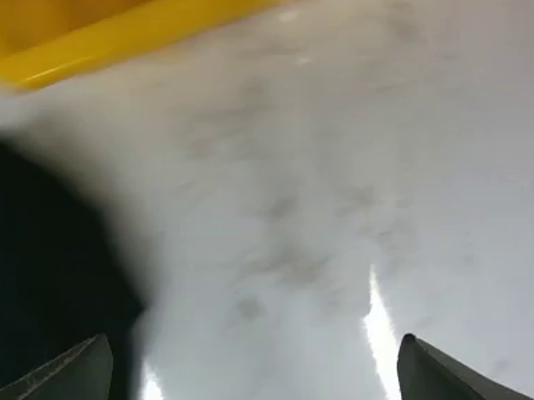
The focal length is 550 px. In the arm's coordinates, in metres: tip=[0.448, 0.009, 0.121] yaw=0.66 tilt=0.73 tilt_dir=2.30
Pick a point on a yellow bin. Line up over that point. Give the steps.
Yellow bin: at (52, 10)
Spot straight below the gripper: (268, 291)
Error right in the picture ≈ -0.091 m
Error up in the picture ≈ 0.123 m
Picture right, in the arm's axes = (cos(yaw), sin(yaw)) = (cos(0.66), sin(0.66)) = (0.790, 0.613)
Picture up, in the arm's axes = (-sin(yaw), cos(yaw)) = (-0.613, 0.790)
Move = error right · picture right + error up · picture up = -0.091 · (0.790, 0.613) + 0.123 · (-0.613, 0.790) = (-0.147, 0.041) m
Target = tip + move = (0.448, 0.009) + (-0.147, 0.041) = (0.301, 0.050) m
Distance to move = √((-0.147)² + 0.041²) = 0.153 m
Already lined up (within 0.02 m)? 0.153 ≥ 0.02, so no
